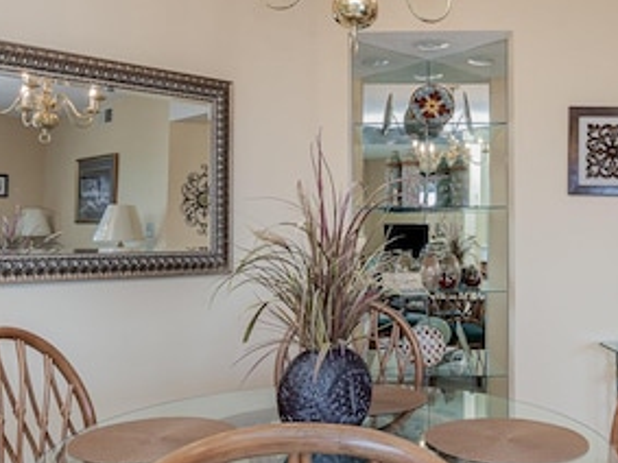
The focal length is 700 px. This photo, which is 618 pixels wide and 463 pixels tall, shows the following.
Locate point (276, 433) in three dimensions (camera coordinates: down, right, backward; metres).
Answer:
(0.25, -0.04, -0.87)

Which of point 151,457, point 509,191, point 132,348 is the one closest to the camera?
point 151,457

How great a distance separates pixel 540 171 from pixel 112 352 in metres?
2.08

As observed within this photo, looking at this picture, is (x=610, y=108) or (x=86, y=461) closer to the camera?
(x=86, y=461)

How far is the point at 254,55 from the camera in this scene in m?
3.22

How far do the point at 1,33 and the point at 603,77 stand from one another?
257 cm

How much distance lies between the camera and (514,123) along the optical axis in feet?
10.9

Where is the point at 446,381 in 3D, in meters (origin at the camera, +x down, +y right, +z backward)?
(0.77, 0.71, -3.52)

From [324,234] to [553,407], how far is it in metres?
2.10

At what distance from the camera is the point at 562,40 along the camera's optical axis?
3280mm

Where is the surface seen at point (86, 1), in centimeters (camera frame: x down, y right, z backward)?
(-87, -82, -275)

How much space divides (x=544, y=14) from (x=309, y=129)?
1.28m

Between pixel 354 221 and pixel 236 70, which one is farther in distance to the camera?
pixel 236 70

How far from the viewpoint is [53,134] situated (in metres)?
2.65

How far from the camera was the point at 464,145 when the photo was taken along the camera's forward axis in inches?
142

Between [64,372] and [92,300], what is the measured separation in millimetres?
734

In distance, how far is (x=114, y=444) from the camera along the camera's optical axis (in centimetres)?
175

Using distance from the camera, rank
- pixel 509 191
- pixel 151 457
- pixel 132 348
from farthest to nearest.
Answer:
1. pixel 509 191
2. pixel 132 348
3. pixel 151 457

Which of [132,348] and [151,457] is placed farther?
[132,348]

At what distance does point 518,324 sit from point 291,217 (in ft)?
3.96

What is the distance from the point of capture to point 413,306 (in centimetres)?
353

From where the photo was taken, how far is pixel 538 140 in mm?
3288

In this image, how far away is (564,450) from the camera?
1.61 meters
